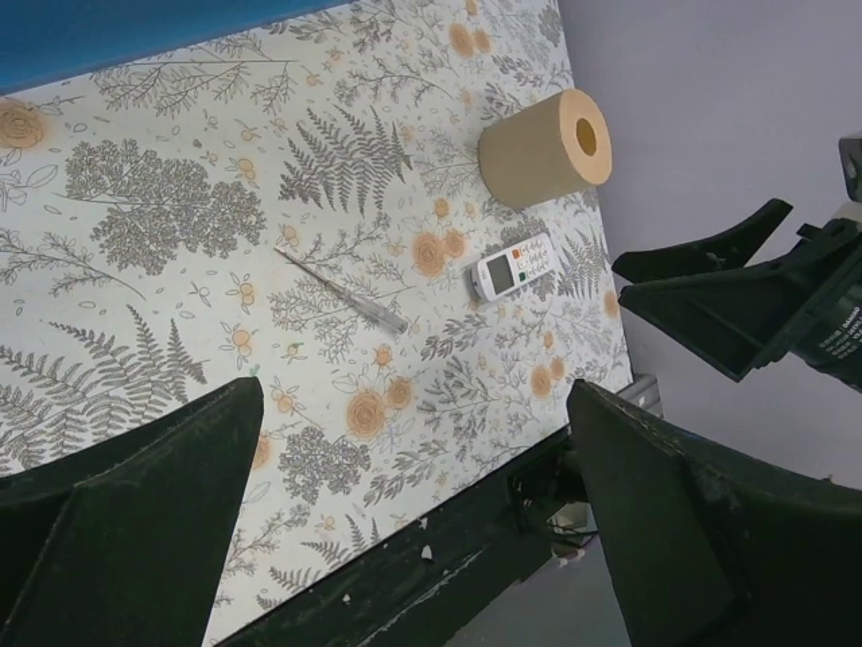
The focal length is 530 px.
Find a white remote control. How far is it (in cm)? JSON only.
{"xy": [499, 275], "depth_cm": 56.5}
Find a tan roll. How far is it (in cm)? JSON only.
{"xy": [546, 151], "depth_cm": 53.3}
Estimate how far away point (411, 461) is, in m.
0.483
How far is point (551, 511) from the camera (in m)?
0.611
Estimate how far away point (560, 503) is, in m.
0.621
